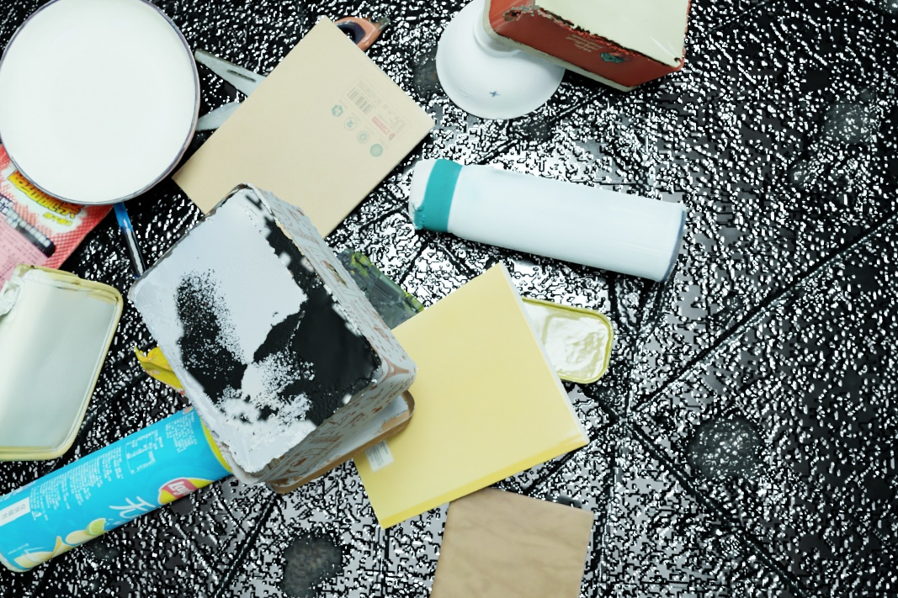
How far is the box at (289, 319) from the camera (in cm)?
58.7
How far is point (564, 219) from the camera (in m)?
0.616
